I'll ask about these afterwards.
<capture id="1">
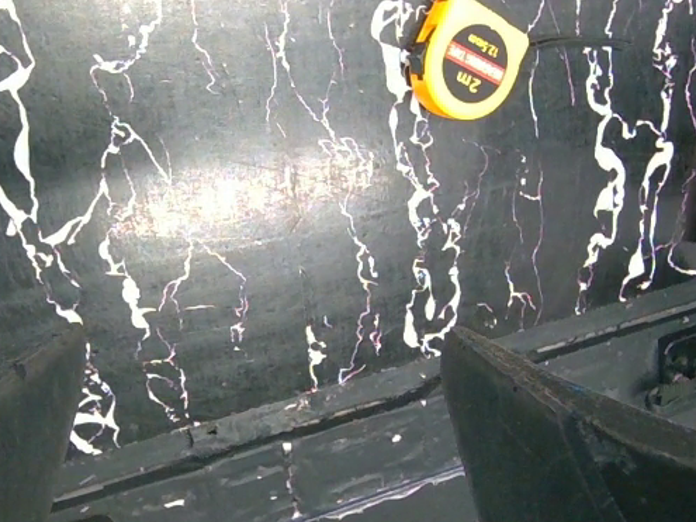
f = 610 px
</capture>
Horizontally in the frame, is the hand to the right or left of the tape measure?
left
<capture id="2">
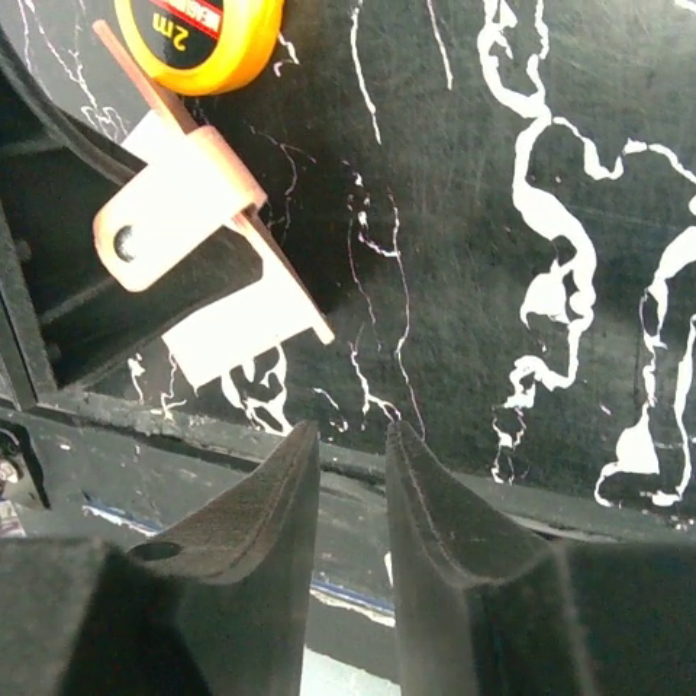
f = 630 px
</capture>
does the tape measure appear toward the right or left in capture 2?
left
